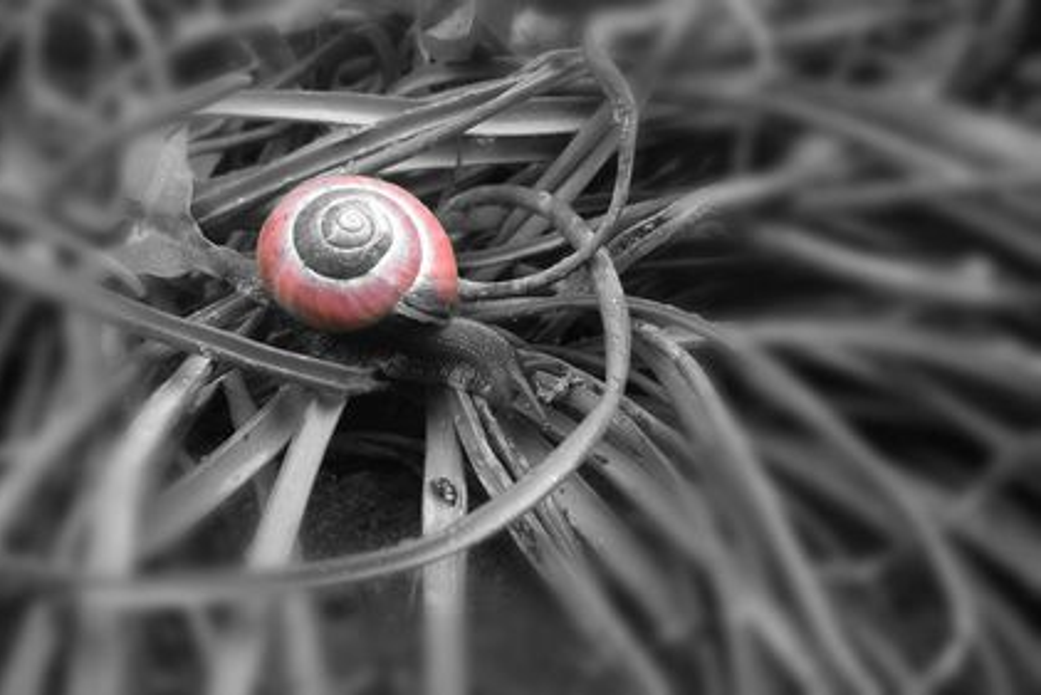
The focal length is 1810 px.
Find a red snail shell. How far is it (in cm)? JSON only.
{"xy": [354, 255], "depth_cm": 19.7}
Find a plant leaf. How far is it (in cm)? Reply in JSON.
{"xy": [161, 208], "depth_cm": 20.5}
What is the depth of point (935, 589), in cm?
17.3
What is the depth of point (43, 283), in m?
0.18
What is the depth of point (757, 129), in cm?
19.4
